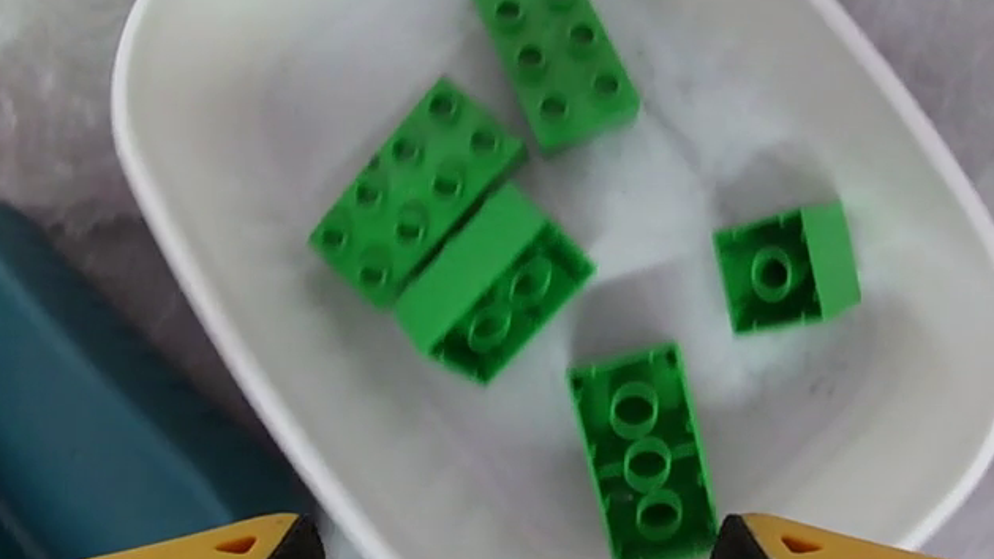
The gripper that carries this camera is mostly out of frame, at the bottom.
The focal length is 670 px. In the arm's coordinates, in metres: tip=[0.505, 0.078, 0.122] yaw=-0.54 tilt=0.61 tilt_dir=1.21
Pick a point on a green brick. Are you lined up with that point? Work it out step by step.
Green brick: pixel (576, 90)
Going straight down, the gripper lands at: (565, 425)
Gap right in the picture ≈ 0.005 m
Gap up in the picture ≈ 0.096 m
Picture right, in the arm's axes = (cos(yaw), sin(yaw)) = (cos(-0.54), sin(-0.54)) = (0.858, -0.514)
Picture up, in the arm's axes = (-sin(yaw), cos(yaw)) = (0.514, 0.858)
Move = gap right × picture right + gap up × picture up = 0.005 × (0.858, -0.514) + 0.096 × (0.514, 0.858) = (0.054, 0.080) m
New position = tip + move = (0.505, 0.078) + (0.054, 0.080) = (0.559, 0.158) m
Distance to move = √(0.054² + 0.080²) = 0.097 m
Lined up (within 0.02 m)? 0.097 ≥ 0.02, so no
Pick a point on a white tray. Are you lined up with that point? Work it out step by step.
White tray: pixel (294, 24)
Going straight down, the gripper lands at: (565, 425)
Gap right in the picture ≈ -0.087 m
Gap up in the picture ≈ 0.130 m
Picture right, in the arm's axes = (cos(yaw), sin(yaw)) = (cos(-0.54), sin(-0.54)) = (0.858, -0.514)
Picture up, in the arm's axes = (-sin(yaw), cos(yaw)) = (0.514, 0.858)
Move = gap right × picture right + gap up × picture up = -0.087 × (0.858, -0.514) + 0.130 × (0.514, 0.858) = (-0.008, 0.156) m
New position = tip + move = (0.505, 0.078) + (-0.008, 0.156) = (0.497, 0.234) m
Distance to move = √((-0.008)² + 0.156²) = 0.156 m
Lined up (within 0.02 m)? 0.156 ≥ 0.02, so no
